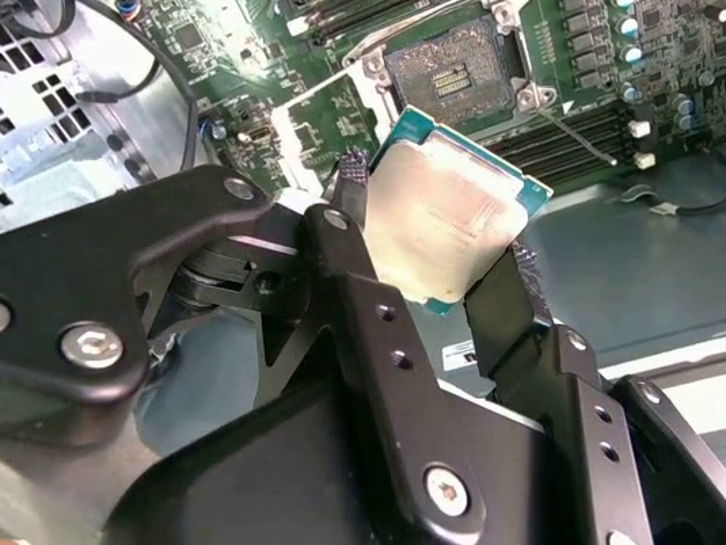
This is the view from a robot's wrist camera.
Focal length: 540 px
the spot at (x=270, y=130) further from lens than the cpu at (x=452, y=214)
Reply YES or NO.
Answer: YES.
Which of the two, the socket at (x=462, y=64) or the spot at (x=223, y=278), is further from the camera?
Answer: The socket at (x=462, y=64).
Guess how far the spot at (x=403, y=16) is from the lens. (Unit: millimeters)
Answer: 271 mm.
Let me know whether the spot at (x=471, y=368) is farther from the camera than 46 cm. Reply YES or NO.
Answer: NO.
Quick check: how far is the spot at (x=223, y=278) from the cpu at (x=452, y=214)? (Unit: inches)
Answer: 2.6 in.
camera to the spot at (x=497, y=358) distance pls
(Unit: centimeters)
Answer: 13.2 cm.
